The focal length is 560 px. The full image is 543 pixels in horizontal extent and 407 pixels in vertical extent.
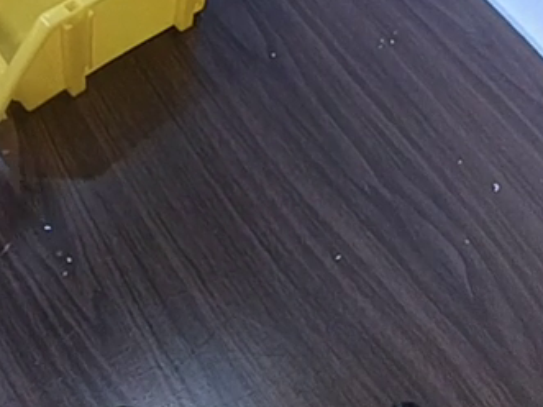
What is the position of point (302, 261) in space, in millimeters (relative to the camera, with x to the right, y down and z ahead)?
(17, 33, 311)

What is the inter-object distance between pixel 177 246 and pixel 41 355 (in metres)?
0.093

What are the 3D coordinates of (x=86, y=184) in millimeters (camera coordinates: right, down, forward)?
(-103, -9, 300)

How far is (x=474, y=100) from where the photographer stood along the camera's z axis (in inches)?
15.90

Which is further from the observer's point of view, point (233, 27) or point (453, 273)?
point (233, 27)

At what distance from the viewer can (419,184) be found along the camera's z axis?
35.5cm

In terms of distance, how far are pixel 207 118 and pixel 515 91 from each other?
258mm

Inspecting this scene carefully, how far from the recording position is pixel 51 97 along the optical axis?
1.041ft

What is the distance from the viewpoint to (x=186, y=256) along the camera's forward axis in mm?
296

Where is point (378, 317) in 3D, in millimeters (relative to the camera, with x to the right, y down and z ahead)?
(60, 65, 307)

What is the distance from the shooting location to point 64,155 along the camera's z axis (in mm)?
304

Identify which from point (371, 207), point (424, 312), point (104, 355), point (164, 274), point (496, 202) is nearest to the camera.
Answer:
point (104, 355)

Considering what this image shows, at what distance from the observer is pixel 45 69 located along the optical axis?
0.281 metres

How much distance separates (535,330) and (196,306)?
0.214m

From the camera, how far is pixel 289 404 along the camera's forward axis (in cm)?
27.4

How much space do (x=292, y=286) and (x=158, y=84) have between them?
0.493 feet

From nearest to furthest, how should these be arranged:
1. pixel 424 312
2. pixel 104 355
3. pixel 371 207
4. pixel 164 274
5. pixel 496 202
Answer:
pixel 104 355
pixel 164 274
pixel 424 312
pixel 371 207
pixel 496 202

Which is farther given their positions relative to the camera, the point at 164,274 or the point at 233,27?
the point at 233,27

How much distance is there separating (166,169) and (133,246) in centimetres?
5.1

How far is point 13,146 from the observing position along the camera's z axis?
0.297m

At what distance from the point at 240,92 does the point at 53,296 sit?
17.3 cm

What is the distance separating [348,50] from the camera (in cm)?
39.4
